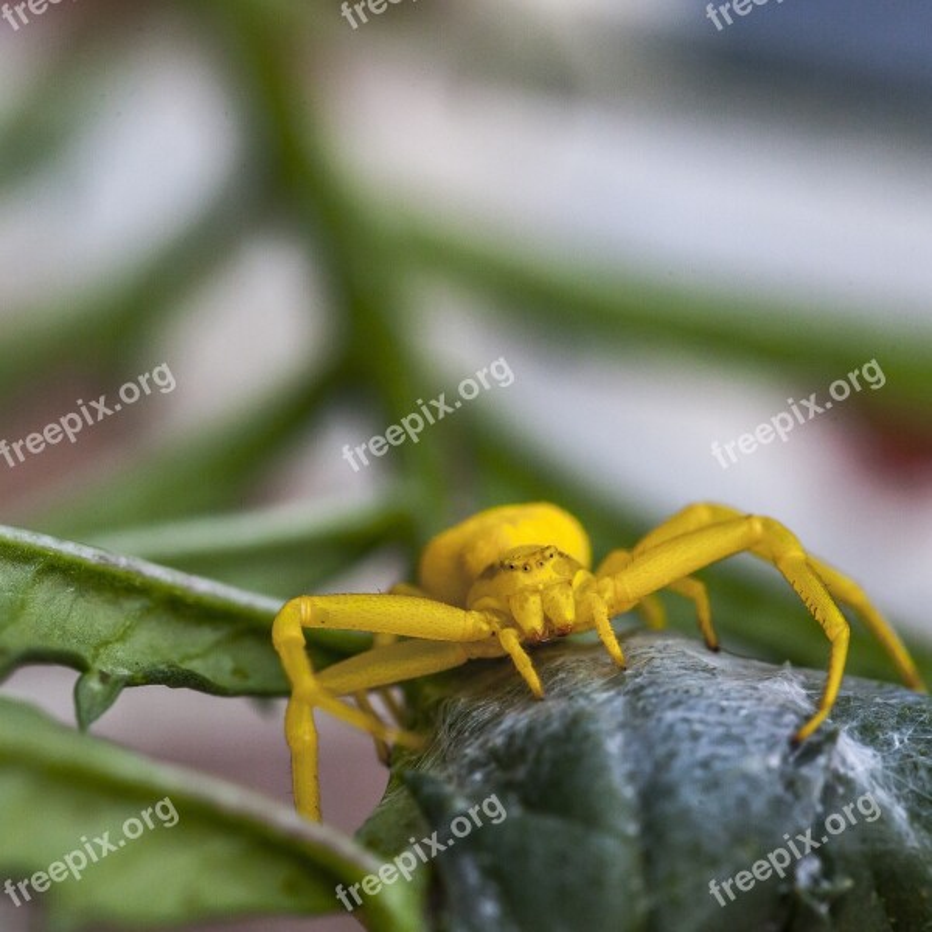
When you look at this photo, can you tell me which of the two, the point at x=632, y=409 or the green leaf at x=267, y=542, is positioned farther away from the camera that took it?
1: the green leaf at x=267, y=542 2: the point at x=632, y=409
2: the point at x=632, y=409
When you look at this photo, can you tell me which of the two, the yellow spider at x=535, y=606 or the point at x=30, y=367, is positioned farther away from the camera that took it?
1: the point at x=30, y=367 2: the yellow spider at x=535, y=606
1: the point at x=30, y=367
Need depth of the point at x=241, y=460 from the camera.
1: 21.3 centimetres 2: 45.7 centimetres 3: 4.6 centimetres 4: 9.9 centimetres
4: 9.9 centimetres
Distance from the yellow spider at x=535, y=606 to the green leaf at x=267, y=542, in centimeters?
1.9 centimetres
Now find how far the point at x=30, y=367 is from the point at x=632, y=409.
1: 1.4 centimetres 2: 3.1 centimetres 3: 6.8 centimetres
2: 3.1 centimetres
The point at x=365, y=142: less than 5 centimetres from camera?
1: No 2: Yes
1: No
